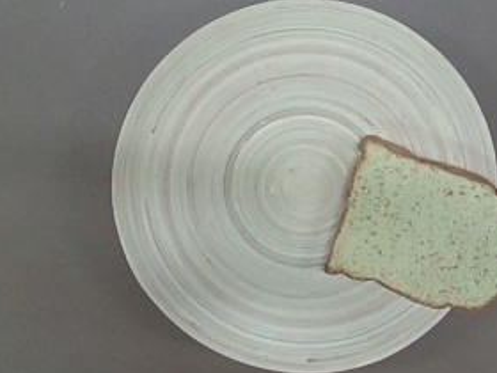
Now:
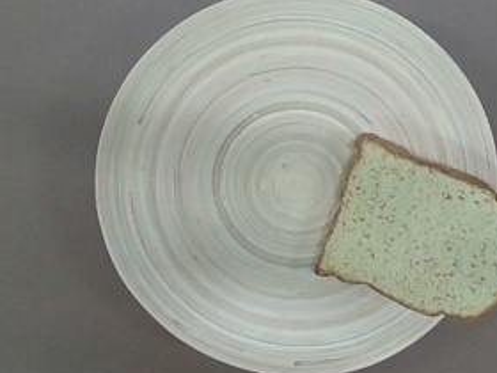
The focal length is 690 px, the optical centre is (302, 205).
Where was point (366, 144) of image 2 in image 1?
[369, 146]
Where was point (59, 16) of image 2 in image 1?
[74, 34]
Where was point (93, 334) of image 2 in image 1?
[111, 340]
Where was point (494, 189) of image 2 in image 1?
[493, 183]
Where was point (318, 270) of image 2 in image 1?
[328, 269]
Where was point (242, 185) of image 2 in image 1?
[252, 189]
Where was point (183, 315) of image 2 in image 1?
[199, 316]
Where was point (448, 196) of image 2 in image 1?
[449, 192]
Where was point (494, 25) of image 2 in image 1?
[487, 29]
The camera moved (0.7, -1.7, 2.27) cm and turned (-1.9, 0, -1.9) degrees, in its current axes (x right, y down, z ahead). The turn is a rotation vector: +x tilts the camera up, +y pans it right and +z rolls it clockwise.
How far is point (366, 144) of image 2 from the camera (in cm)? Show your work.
Match in image 1: (369, 146)
Lens distortion: small
With the camera's turn undone = (369, 146) rotated by (1.9, 0, 1.9) degrees = (372, 125)
Disparity in y = 125 − 144 = -19 px
Pixels from centre = 125 − 205 = -80 px
Depth = (focal length × move down − pixels from centre × move ahead) / disparity = (690 × (-1.7) − (-80) × 2.27) / (-19) = (-1173 − (-181.6)) / (-19) = -991.4 / (-19) = 52.2 cm
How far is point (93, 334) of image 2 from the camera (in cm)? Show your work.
Match in image 1: (111, 340)
Lens distortion: small
With the camera's turn undone = (111, 340) rotated by (1.9, 0, 1.9) degrees = (108, 310)
Disparity in y = 310 − 334 = -24 px
Pixels from centre = 310 − 205 = 105 px
Depth = (focal length × move down − pixels from centre × move ahead) / disparity = (690 × (-1.7) − 105 × 2.27) / (-24) = (-1173 − 238.35) / (-24) = -1411.35 / (-24) = 58.8 cm
